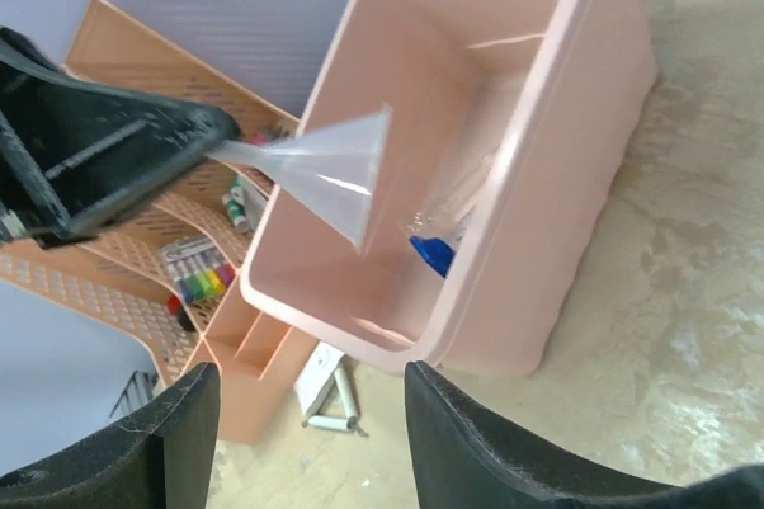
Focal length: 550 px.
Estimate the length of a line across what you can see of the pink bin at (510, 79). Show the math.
Actual span ≈ 23.0 cm
Opposite edges: (309, 104), (595, 219)
Span in pixels = √((595 − 309)² + (219 − 104)²) = 308 px
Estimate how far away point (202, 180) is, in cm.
75.3
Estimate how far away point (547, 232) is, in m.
0.338
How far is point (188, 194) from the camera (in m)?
0.752
